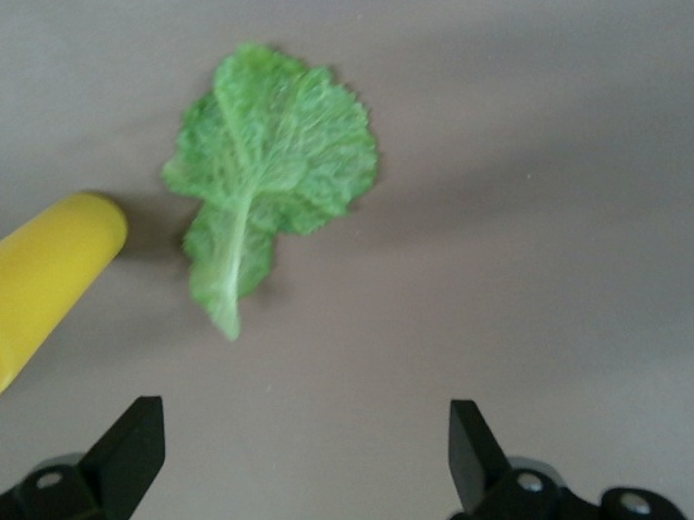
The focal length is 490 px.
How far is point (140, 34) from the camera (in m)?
0.270
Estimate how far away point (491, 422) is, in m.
0.398
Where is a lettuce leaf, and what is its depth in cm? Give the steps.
Position in the image: (267, 176)
Edges: (184, 249), (334, 81)
Span in the image = √((334 - 184)² + (249 - 81)²) = 225 px
Physical span ≈ 13.8 cm
Depth = focal length × physical span / span in the image = 490 × 13.8 / 225 = 30.1 cm
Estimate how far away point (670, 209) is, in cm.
32.6
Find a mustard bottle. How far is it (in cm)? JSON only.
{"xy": [19, 293], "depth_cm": 21.0}
